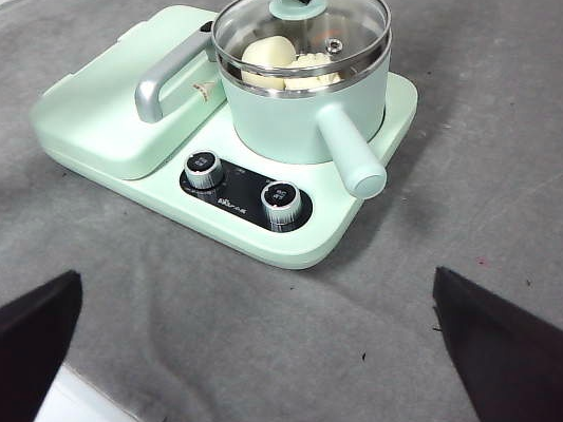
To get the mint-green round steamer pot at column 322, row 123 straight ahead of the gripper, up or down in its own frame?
down

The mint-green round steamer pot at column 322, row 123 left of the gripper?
no

